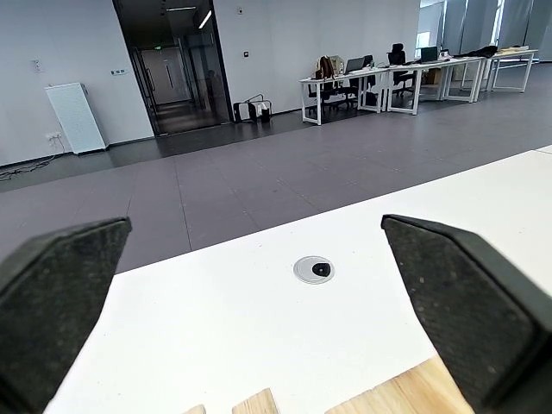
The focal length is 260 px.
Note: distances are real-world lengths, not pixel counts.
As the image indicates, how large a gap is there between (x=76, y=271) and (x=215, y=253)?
0.407m

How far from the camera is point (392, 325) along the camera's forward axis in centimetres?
30.1

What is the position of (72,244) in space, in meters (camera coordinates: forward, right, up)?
(0.070, -0.053, -0.007)

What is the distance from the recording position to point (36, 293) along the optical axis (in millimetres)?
58

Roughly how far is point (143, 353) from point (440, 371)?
311 mm

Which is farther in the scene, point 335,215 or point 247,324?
point 335,215

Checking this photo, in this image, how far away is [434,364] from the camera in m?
0.245

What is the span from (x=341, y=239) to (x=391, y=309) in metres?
0.165

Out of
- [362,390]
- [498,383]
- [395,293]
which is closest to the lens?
[498,383]

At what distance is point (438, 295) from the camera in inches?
2.74

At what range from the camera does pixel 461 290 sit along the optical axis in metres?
0.061

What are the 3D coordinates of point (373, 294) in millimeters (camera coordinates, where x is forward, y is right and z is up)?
(349, 133, -103)

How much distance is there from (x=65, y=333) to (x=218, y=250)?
0.414 metres

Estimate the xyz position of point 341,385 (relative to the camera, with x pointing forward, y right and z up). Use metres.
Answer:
(0.249, 0.065, -0.160)

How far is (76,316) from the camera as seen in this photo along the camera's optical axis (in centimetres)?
7.1

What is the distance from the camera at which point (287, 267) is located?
41.6 cm

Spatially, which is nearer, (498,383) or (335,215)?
(498,383)

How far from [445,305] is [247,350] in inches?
10.68

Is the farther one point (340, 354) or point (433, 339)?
point (340, 354)

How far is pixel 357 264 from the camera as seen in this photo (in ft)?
1.336

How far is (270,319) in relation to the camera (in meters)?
0.330

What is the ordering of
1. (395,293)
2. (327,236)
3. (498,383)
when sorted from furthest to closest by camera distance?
(327,236) → (395,293) → (498,383)

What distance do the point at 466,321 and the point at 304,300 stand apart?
0.306 m
